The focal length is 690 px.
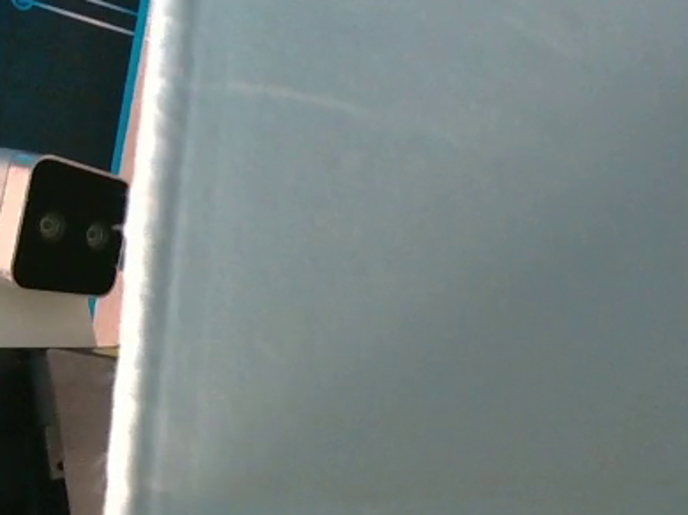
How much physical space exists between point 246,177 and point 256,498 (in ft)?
0.076

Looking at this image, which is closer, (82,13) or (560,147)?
(560,147)

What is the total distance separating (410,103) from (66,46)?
0.708 metres

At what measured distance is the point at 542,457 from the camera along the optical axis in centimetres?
4.9

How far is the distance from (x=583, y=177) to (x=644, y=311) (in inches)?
0.44

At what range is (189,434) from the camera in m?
0.049

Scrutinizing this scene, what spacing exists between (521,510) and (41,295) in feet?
0.720

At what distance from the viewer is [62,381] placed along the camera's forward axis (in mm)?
190

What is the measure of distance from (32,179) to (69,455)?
87 mm

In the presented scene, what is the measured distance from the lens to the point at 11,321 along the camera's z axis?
229mm

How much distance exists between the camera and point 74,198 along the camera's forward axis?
9.17 inches

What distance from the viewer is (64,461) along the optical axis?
186mm

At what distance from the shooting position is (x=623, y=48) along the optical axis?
0.053m

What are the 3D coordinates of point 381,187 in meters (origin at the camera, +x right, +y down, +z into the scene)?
(0.003, -0.005, 0.051)

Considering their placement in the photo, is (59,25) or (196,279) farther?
(59,25)

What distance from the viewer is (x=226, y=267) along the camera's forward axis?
0.051m

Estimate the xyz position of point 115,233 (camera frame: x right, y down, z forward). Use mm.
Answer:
(-78, -8, 247)

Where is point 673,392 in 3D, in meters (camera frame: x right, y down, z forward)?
(0.025, 0.010, 0.050)

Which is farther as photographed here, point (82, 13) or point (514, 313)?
point (82, 13)

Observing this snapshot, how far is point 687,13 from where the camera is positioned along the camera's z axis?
2.11 inches
